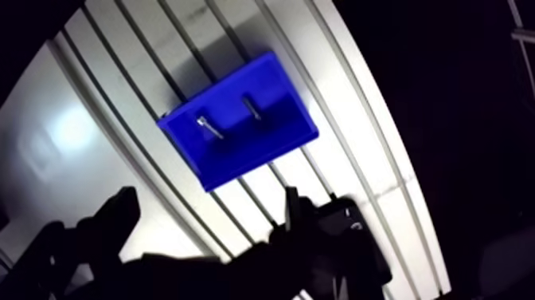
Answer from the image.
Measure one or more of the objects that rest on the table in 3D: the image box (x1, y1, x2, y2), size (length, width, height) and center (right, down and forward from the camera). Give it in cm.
- blue plastic tray: [158, 53, 318, 191]; [16.1, 10.1, 7.1]; [-3.9, -3.4, 35.7] cm

